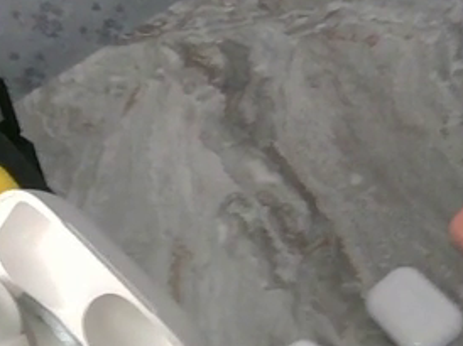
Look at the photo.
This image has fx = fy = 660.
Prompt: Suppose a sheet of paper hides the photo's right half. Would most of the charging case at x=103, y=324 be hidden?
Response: no

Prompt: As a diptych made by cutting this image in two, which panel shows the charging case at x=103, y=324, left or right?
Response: left

